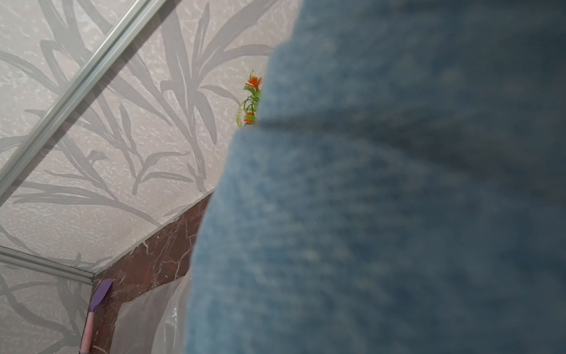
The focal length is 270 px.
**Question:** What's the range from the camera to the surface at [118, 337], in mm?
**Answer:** Approx. 626 mm

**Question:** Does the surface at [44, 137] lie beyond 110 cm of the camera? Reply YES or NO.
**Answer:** NO

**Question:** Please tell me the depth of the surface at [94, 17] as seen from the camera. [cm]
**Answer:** Approx. 40.9 cm

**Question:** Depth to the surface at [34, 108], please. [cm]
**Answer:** Approx. 46.9 cm

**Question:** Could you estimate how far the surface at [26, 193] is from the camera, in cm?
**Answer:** Approx. 59.3 cm

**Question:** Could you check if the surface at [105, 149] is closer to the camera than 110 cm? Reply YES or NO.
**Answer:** YES

